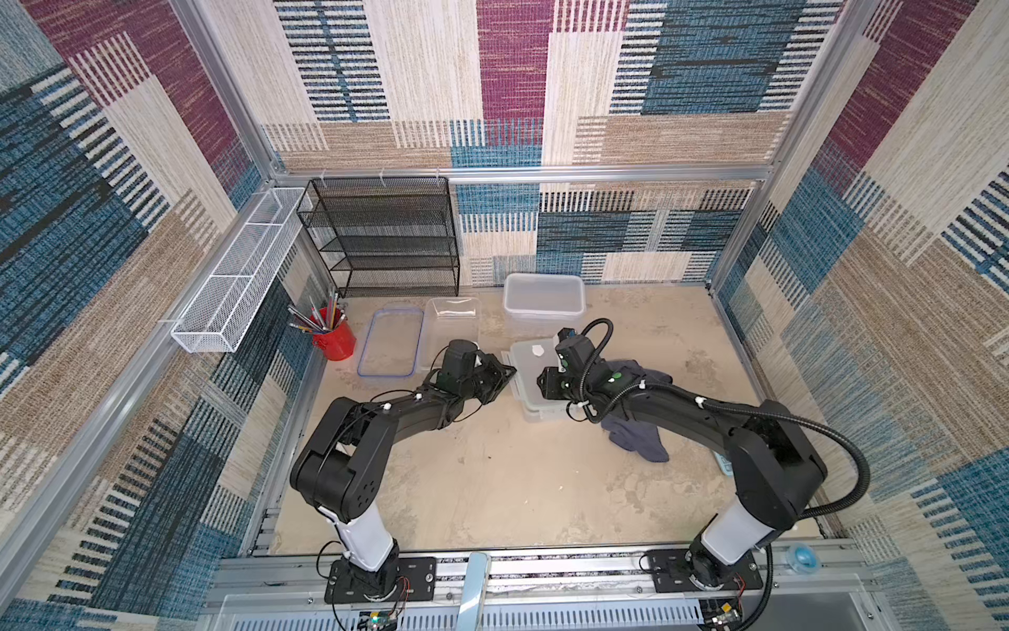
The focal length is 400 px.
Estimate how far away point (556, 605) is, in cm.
73.3
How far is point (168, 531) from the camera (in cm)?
66.1
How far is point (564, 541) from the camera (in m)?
0.79
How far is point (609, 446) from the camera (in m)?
0.92
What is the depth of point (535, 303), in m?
1.05
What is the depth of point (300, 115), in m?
0.85
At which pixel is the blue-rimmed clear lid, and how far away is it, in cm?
(390, 349), 111.5 cm
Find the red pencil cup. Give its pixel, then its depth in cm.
(338, 344), 103.0 cm
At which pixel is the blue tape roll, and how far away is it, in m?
(803, 560), 0.763 m
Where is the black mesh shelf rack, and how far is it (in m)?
(377, 235), 1.112 m
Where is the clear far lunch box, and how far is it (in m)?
(536, 303), 1.051 m
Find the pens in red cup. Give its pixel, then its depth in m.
(334, 312), 1.030 m
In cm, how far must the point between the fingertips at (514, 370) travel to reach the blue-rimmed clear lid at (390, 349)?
39.1
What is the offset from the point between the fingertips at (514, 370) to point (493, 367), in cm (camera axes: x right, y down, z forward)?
-4.6, -1.6, -9.6
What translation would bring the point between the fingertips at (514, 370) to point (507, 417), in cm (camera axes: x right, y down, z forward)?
-1.6, 11.8, 3.2
